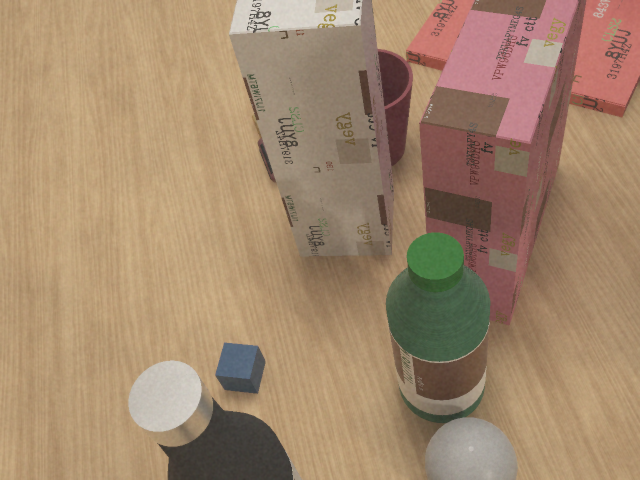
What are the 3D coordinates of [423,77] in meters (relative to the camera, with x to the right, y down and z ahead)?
(0.099, -0.155, 0.698)

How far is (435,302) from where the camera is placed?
39.8 centimetres

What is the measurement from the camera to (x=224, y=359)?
0.53 metres

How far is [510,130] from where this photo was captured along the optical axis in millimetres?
383

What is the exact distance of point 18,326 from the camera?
60.6cm

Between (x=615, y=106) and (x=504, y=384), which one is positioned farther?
(x=615, y=106)

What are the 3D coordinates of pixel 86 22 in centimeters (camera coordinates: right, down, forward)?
(-26.5, -24.7, 83.3)

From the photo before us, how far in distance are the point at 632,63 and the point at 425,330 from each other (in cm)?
38.4

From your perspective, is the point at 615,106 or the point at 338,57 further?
the point at 615,106

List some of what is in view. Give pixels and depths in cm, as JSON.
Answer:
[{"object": "box", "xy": [321, 119], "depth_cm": 46.6}, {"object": "cube", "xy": [240, 368], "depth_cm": 52.3}, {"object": "ball", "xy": [470, 452], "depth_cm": 43.3}]

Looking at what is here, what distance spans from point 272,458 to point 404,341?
109 millimetres

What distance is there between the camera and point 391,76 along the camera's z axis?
61.8cm

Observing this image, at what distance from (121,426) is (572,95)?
464mm

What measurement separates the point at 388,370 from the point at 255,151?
253 mm

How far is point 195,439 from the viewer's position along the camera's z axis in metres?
0.30

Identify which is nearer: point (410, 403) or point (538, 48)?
point (538, 48)

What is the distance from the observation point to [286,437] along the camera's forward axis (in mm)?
515

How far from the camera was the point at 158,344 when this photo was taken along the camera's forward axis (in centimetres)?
57.5
